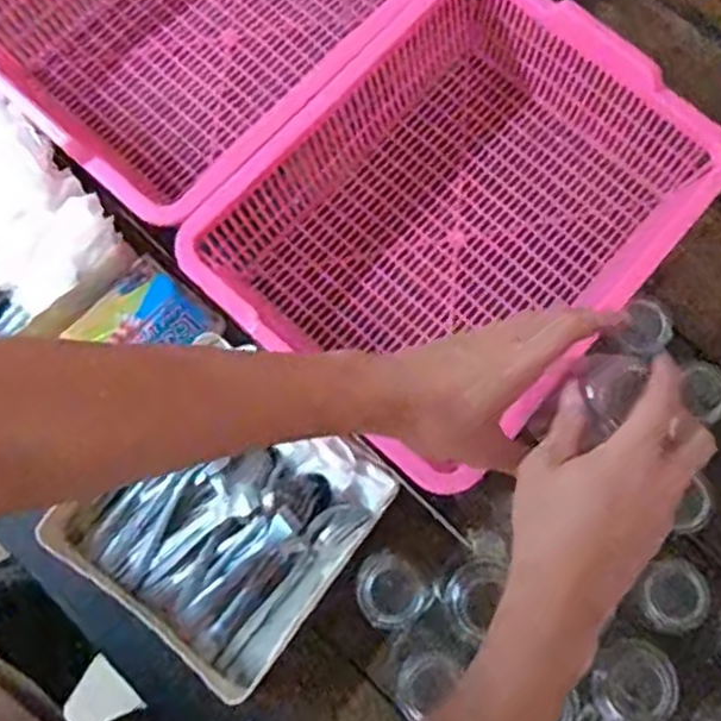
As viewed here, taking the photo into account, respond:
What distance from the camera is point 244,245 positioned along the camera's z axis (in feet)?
2.258

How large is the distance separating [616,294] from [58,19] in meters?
0.594

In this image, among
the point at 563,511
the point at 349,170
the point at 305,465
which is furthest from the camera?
the point at 349,170

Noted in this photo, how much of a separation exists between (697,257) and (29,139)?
0.593 metres

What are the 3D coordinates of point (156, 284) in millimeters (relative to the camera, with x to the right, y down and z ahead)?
(-173, -67, 674)

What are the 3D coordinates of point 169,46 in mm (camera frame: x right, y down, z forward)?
(-190, -316, 767)

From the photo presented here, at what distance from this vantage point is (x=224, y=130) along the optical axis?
2.497 ft

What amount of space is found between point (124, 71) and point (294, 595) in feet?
1.727

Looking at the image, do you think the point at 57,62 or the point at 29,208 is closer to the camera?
the point at 29,208

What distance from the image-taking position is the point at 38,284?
0.678 m

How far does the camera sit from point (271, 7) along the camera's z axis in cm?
76.0

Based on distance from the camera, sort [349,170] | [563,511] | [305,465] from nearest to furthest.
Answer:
1. [563,511]
2. [305,465]
3. [349,170]

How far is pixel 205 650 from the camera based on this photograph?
2.139ft

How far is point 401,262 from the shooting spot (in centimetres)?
72.1

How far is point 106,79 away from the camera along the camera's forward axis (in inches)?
30.18

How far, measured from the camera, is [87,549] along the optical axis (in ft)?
2.213

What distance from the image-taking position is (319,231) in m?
0.710

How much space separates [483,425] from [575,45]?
37.4 cm

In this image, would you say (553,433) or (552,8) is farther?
(552,8)

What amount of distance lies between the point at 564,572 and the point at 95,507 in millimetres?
423

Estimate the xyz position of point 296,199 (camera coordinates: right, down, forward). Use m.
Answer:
(-0.057, -0.148, 0.693)

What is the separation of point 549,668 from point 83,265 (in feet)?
1.586
